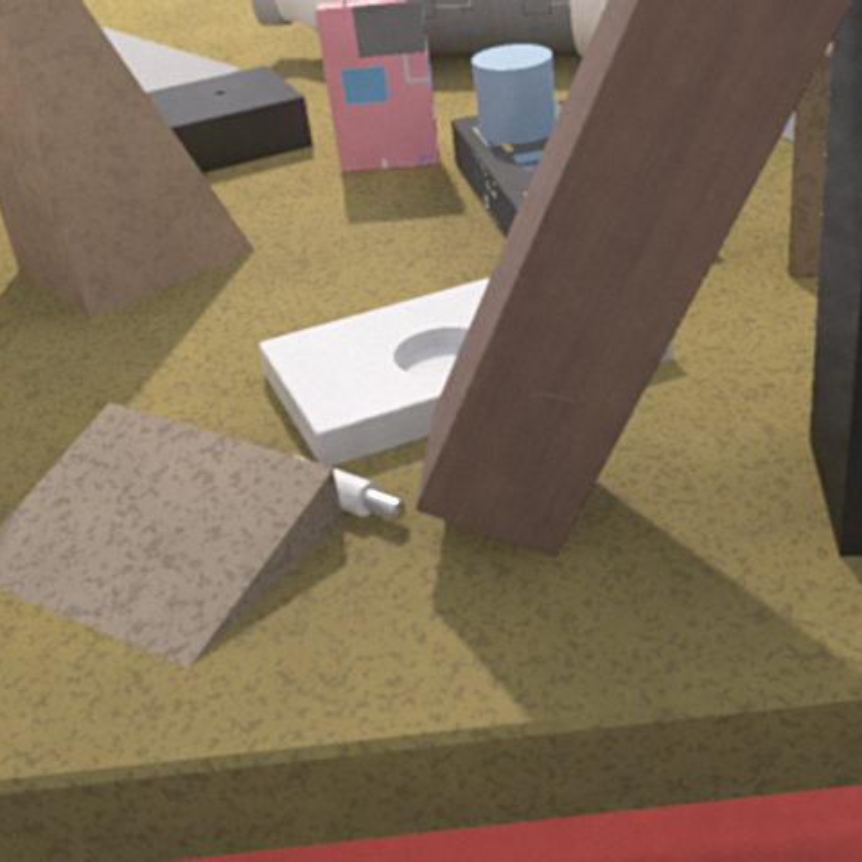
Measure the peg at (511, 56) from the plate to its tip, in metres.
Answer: 0.029 m
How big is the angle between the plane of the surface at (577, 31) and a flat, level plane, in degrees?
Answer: 65 deg
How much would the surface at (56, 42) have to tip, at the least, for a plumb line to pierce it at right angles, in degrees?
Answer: 90 deg
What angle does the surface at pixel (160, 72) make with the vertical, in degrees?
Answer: 80 deg
